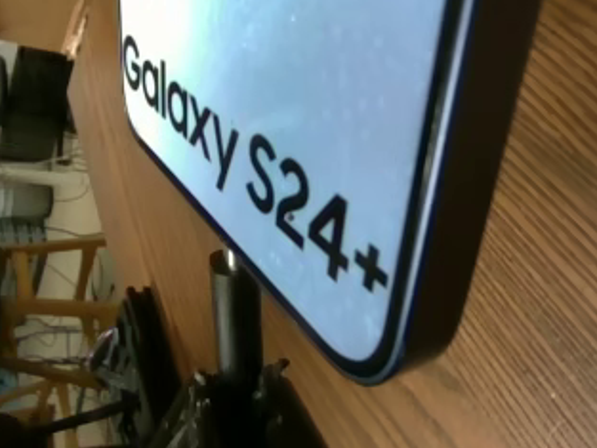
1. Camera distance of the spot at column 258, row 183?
6.8 centimetres
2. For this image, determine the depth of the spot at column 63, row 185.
329.3 centimetres
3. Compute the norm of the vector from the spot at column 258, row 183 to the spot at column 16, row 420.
34.6 centimetres
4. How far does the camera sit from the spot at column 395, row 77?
4.7 centimetres
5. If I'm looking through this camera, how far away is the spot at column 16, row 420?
35.2 centimetres
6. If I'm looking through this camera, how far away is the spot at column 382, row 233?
5.2 centimetres
